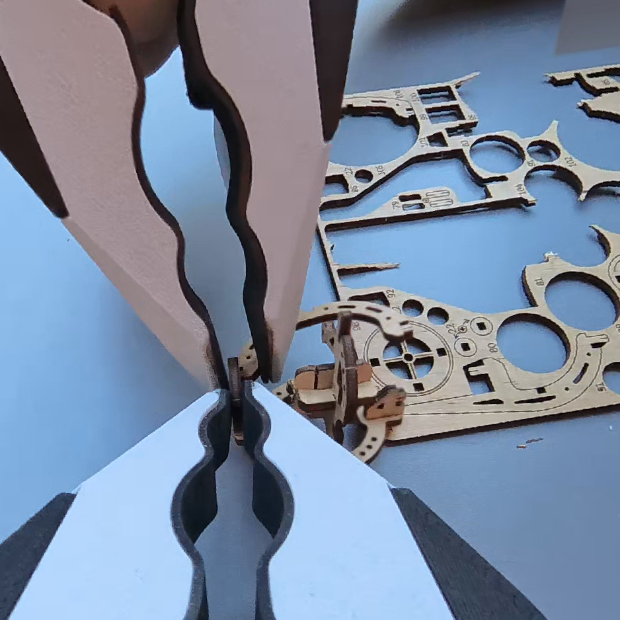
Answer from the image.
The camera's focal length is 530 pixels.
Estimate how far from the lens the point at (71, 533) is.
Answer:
About 7.6 cm.
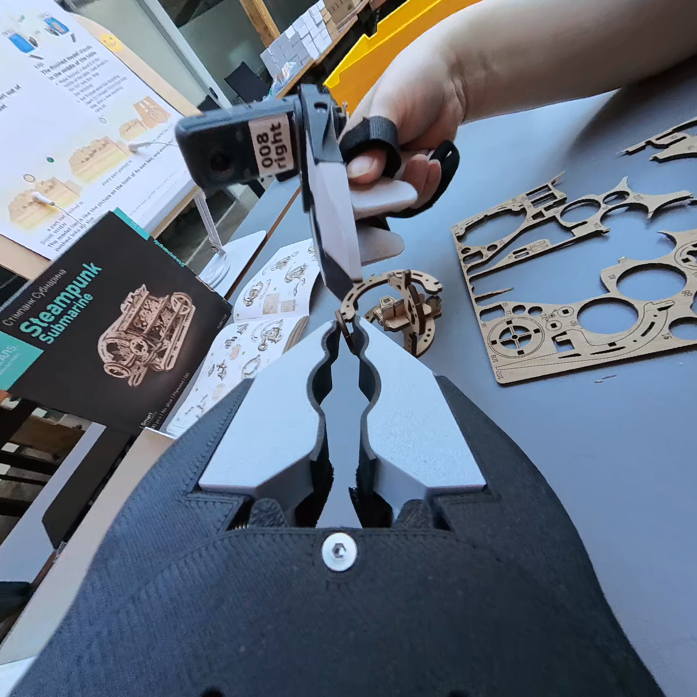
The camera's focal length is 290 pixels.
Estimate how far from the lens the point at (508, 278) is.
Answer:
About 20.8 cm.
